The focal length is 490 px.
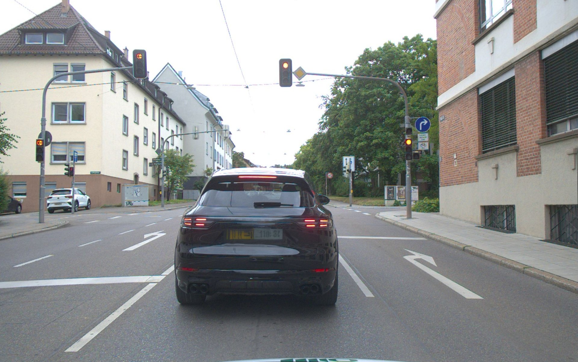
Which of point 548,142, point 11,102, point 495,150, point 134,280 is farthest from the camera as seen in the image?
point 11,102

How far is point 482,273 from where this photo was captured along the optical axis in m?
8.55

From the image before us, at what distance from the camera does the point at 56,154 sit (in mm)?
36792

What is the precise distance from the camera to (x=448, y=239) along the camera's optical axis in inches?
498

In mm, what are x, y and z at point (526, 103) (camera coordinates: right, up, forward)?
(6232, 1892, 13042)

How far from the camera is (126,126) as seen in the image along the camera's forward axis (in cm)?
4313

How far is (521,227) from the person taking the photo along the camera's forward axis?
1332 centimetres

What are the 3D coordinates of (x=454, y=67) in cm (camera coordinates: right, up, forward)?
(608, 398, 1834)

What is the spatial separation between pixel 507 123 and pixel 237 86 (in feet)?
55.2

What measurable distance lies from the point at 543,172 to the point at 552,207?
874 millimetres

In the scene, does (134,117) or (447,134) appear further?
(134,117)

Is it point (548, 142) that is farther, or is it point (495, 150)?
point (495, 150)

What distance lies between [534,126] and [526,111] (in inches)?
23.4

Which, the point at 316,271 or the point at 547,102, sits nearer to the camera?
the point at 316,271

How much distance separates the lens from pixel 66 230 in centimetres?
1733

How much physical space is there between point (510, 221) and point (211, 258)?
38.7 feet

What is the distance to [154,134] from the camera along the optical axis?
52279 millimetres

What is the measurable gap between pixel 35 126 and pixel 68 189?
24.6 feet

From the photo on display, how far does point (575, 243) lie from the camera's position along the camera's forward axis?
434 inches

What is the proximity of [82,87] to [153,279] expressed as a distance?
110 ft

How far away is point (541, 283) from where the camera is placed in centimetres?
765

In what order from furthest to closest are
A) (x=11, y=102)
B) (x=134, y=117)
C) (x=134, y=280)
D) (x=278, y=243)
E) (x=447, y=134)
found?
(x=134, y=117), (x=11, y=102), (x=447, y=134), (x=134, y=280), (x=278, y=243)

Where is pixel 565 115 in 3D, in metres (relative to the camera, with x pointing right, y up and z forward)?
(6.44, 1.41, 11.51)
